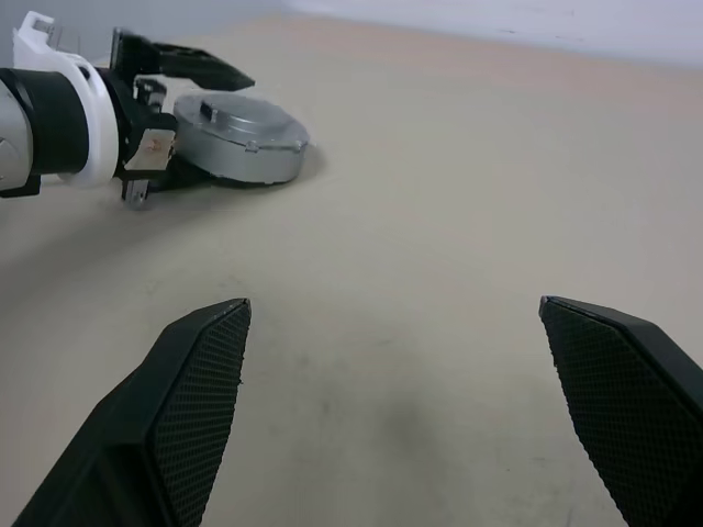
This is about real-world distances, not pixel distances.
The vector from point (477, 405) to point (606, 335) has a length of 89 mm.
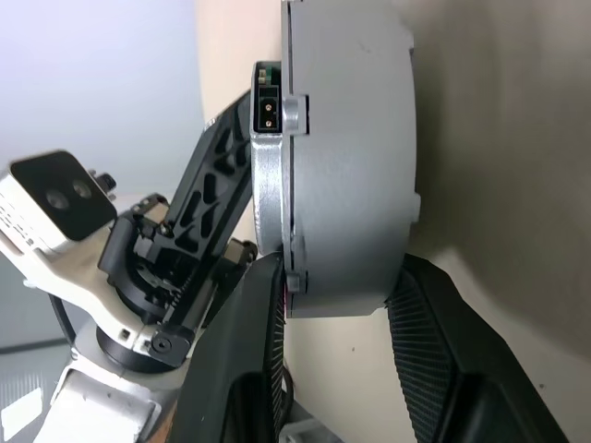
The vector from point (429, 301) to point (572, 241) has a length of 37 mm.
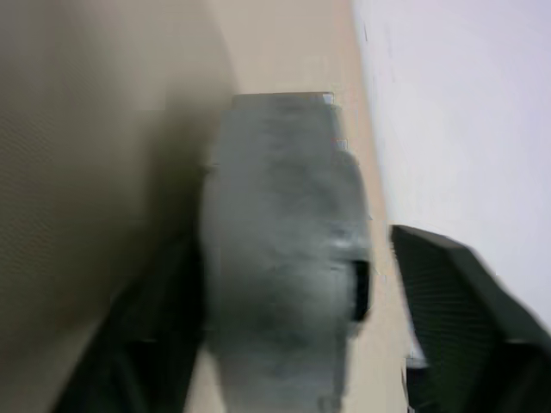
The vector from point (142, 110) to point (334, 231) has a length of 63 mm.
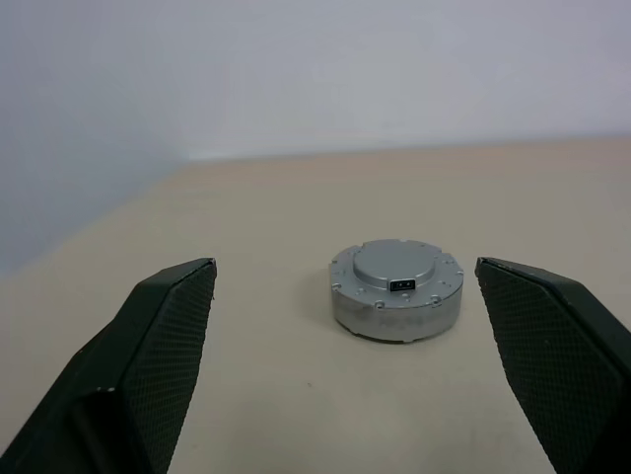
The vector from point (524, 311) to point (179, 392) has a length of 72 mm.
